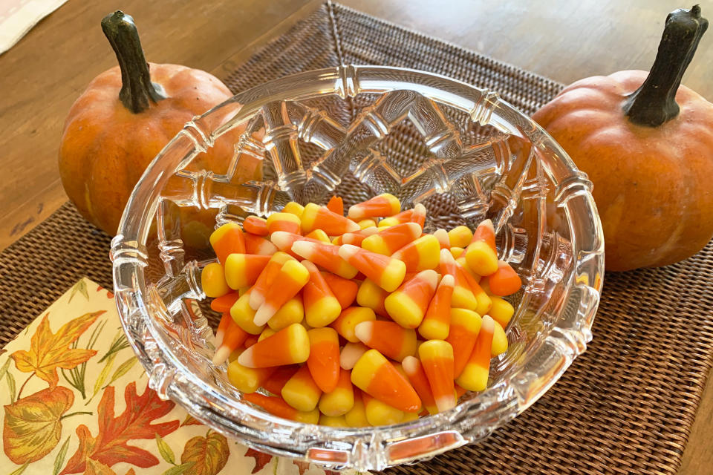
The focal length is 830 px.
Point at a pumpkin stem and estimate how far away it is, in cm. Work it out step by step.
Pixel: (667, 69)
Edge pixels: (642, 124), (697, 5)
Apparent span = sqrt((697 - 642)^2 + (124 - 5)^2) = 131 px
Real span ≈ 4.8 cm
Distance from the camera = focal length * real span / apparent span = 830 * 4.8 / 131 = 30.4 cm
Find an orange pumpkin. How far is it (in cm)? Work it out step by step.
Pixel: (133, 127)
Edge pixels: (77, 207), (175, 64)
Apparent span = sqrt((175 - 77)^2 + (207 - 64)^2) = 173 px
Real span ≈ 6.8 cm
Distance from the camera = focal length * real span / apparent span = 830 * 6.8 / 173 = 32.6 cm
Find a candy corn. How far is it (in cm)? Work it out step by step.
Pixel: (479, 359)
Edge pixels: (470, 390), (489, 315)
Apparent span = sqrt((489 - 470)^2 + (390 - 315)^2) = 77 px
Real span ≈ 2.5 cm
Distance from the camera = focal length * real span / apparent span = 830 * 2.5 / 77 = 26.9 cm
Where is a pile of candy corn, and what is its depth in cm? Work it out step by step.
Pixel: (357, 312)
Edge pixels: (212, 307), (511, 316)
Apparent span = sqrt((511 - 212)^2 + (316 - 307)^2) = 299 px
Real span ≈ 9.6 cm
Distance from the camera = focal length * real span / apparent span = 830 * 9.6 / 299 = 26.6 cm
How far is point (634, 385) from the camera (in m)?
0.298
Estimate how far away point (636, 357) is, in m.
0.305
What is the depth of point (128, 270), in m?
0.266
